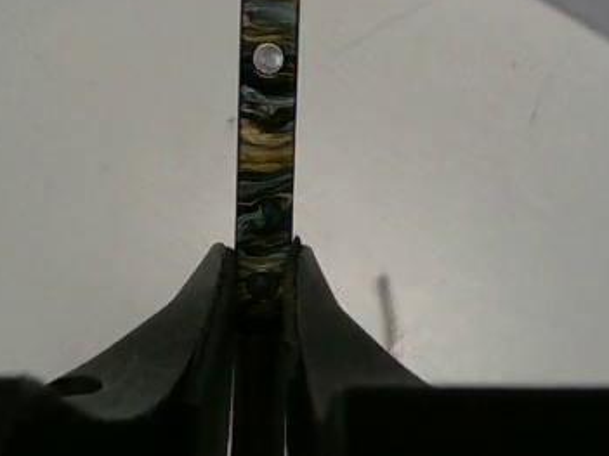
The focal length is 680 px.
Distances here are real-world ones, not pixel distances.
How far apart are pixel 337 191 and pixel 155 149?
0.11m

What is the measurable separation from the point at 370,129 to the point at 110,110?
0.15 m

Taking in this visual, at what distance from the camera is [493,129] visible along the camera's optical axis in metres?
0.39

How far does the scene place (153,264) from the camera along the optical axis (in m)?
0.38

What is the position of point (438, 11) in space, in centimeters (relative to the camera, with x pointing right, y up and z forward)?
(8.1, 13.1, 40.4)

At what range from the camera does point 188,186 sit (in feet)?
1.26

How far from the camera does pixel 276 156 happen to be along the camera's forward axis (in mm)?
133

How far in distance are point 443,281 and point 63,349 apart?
0.687ft

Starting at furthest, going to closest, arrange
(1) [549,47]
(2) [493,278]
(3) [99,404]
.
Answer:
(1) [549,47] > (2) [493,278] > (3) [99,404]

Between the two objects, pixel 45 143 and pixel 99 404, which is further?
pixel 45 143

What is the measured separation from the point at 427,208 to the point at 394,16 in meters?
0.12

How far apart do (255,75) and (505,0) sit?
32.3cm

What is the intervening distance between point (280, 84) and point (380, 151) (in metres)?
0.26

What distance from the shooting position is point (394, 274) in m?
0.38

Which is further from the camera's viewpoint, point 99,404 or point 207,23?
point 207,23

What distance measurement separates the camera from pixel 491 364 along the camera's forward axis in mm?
365

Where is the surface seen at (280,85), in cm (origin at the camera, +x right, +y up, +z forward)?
(-0.5, 2.8, 13.1)

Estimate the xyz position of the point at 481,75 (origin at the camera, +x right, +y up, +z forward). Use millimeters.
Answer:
(104, 90, 395)

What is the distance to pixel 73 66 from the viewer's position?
40.0 cm

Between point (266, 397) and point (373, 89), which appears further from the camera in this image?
point (373, 89)

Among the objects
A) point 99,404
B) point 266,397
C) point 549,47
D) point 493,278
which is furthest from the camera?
point 549,47

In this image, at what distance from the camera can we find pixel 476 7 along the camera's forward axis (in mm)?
404

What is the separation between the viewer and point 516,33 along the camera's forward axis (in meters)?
0.40
